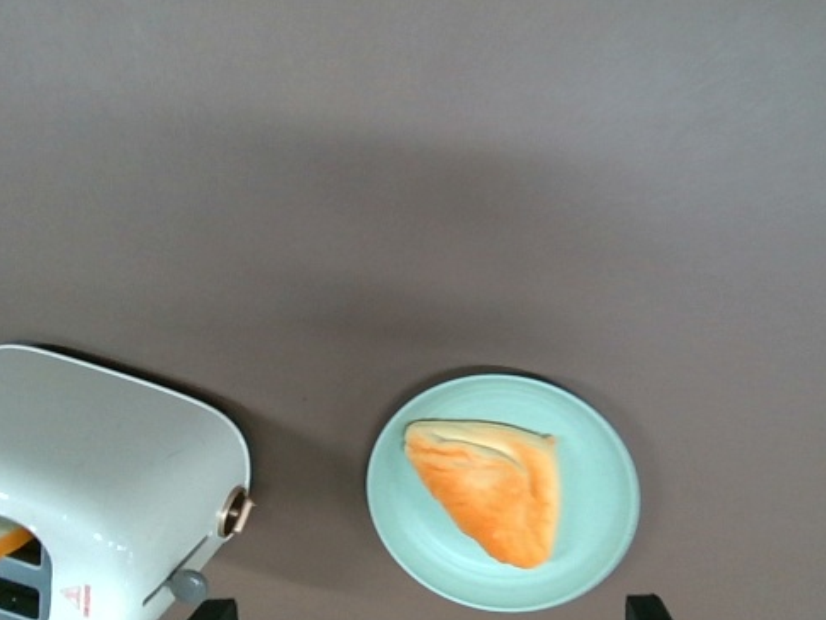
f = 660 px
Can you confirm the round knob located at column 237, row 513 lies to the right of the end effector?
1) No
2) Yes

1

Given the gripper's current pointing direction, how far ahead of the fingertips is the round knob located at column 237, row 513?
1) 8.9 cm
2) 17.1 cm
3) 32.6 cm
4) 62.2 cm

3

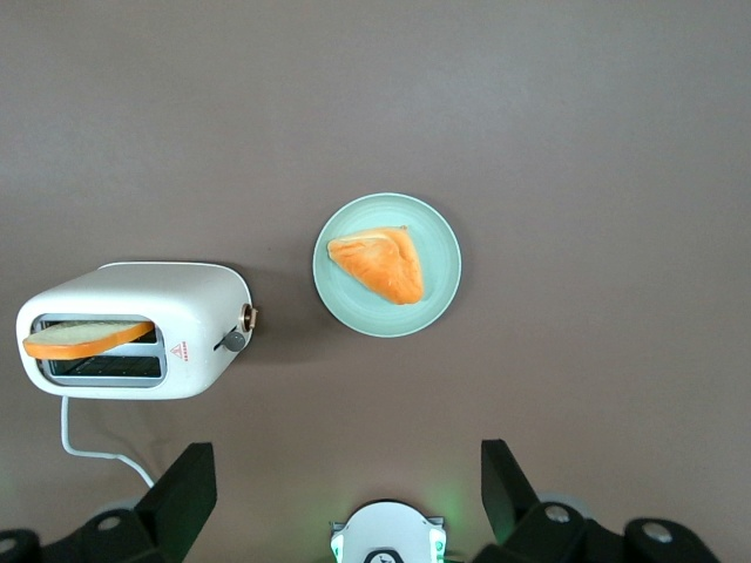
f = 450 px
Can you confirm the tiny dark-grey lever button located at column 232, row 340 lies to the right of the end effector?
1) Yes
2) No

2

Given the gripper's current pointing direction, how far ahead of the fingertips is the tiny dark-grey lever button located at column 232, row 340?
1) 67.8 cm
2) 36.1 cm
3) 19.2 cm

2

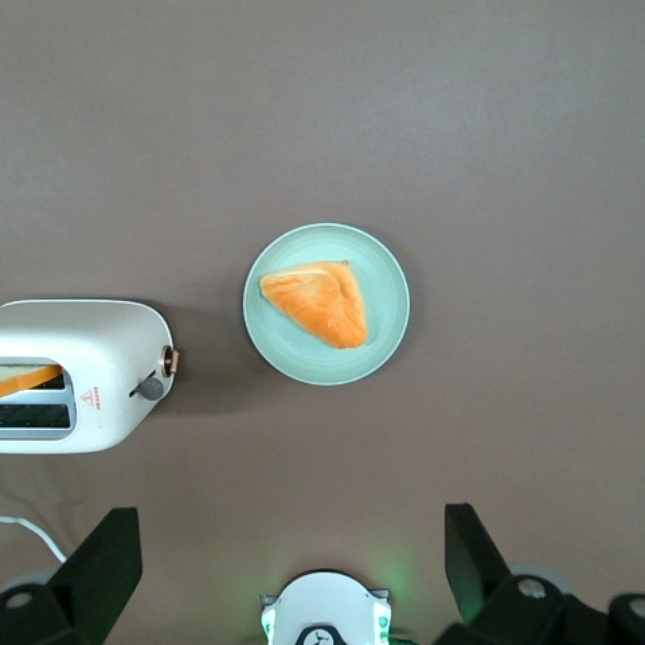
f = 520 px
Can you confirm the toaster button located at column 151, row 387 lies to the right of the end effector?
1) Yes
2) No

2

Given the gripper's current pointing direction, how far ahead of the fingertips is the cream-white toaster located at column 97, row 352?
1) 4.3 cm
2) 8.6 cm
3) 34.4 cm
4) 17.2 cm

3

